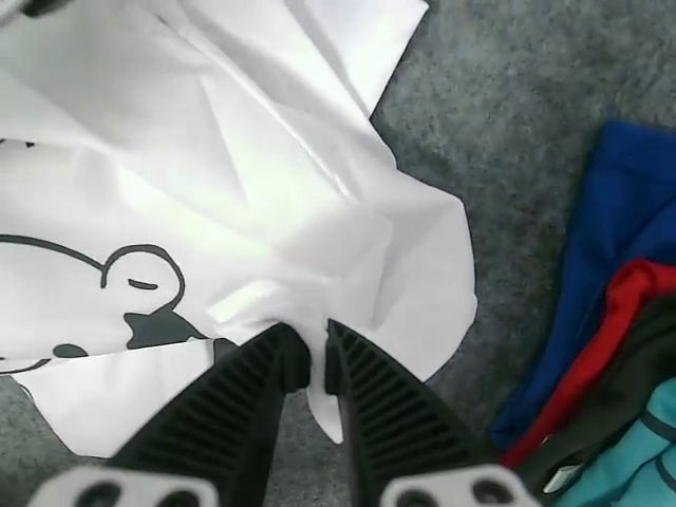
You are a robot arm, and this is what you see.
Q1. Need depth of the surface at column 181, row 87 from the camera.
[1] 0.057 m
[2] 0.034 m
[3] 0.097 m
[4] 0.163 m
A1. [4]

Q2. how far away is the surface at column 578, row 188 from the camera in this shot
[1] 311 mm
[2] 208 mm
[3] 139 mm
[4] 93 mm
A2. [2]

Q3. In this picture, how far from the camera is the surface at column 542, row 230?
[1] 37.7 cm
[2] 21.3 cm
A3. [2]

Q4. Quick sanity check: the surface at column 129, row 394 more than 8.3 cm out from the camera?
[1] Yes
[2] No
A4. [1]

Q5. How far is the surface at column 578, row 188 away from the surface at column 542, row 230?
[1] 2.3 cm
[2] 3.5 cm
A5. [1]

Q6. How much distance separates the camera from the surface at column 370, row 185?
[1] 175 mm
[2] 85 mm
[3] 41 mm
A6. [1]

